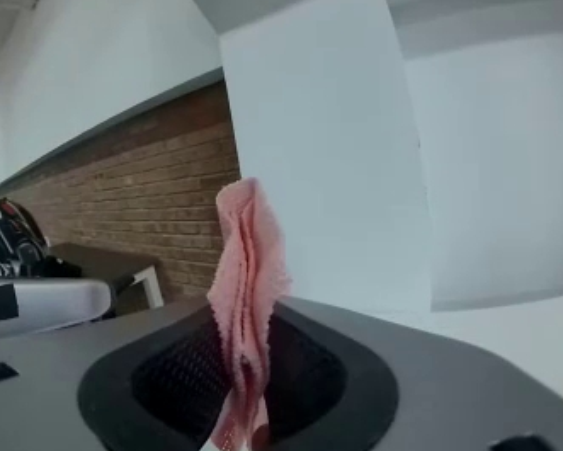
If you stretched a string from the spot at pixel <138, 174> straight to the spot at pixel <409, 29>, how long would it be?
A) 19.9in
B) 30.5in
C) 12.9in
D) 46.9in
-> D
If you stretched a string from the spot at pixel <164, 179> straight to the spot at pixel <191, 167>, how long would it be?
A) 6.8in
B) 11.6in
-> A
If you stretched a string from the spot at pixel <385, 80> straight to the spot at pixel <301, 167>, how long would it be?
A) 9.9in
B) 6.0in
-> A
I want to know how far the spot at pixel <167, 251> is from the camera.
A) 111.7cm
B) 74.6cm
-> A
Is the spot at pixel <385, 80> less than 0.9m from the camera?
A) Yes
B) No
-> A
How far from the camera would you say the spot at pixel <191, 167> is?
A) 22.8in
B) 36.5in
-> B
